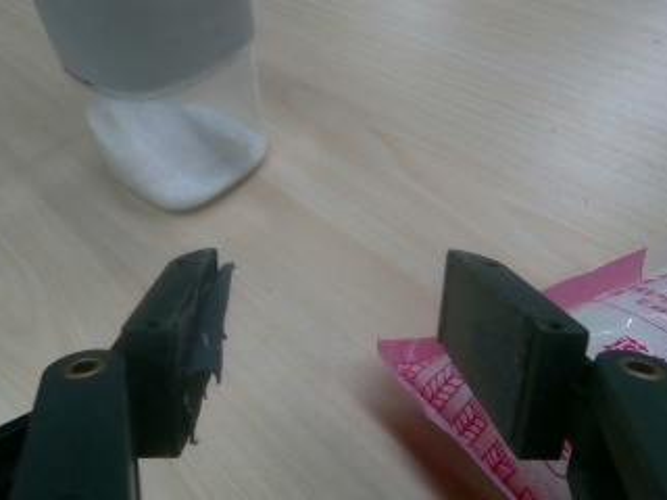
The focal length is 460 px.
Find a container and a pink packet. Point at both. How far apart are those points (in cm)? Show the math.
Container: pixel (155, 55), depth: about 15.8 cm
Pink packet: pixel (659, 315), depth: about 12.8 cm
Offset across the image: about 17.5 cm
Depth offset = 15.8 - 12.8 = 3.0 cm
Distance = sqrt(offset across the image^2 + depth offset^2) = sqrt(17.5^2 + 3.0^2) = 17.8 cm
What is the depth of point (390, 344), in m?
0.153
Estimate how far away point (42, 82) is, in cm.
30.7
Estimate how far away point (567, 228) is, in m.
0.206
